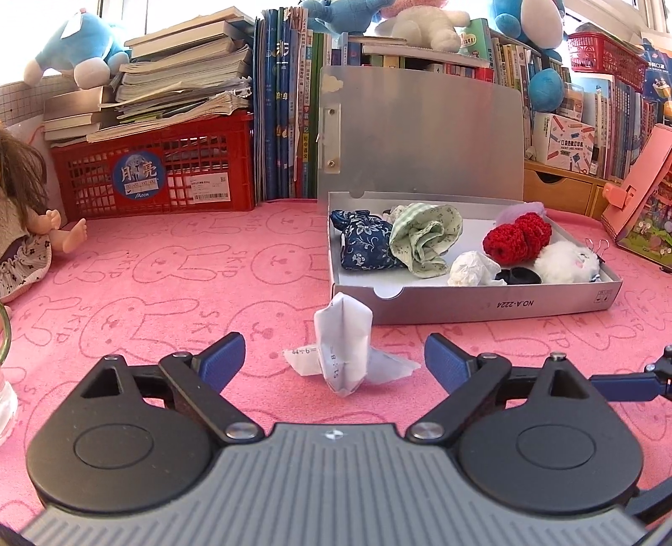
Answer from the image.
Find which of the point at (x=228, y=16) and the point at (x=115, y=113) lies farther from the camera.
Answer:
The point at (x=115, y=113) is the more distant one.
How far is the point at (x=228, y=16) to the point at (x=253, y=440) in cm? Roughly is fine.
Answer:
Straight line: 44 centimeters.
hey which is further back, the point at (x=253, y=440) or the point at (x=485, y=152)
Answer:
The point at (x=485, y=152) is further.
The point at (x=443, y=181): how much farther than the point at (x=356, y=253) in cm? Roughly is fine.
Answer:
Depth difference is 14 centimeters.
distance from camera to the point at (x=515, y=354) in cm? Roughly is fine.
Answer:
20 centimeters.
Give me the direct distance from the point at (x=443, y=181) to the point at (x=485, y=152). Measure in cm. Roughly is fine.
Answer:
8 centimeters
